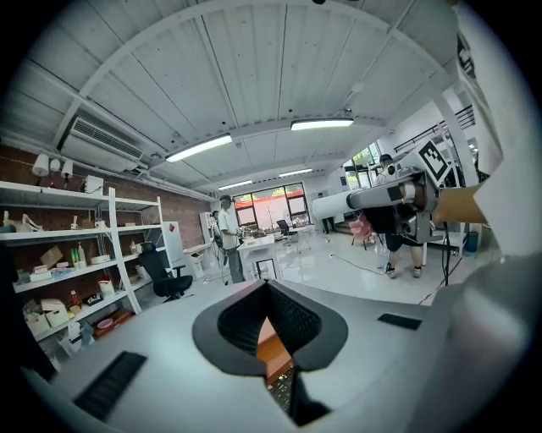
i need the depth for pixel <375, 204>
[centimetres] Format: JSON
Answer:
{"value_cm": 12.8}
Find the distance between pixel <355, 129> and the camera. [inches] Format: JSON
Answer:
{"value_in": 95.3}
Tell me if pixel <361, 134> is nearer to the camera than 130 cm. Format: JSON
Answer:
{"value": false}
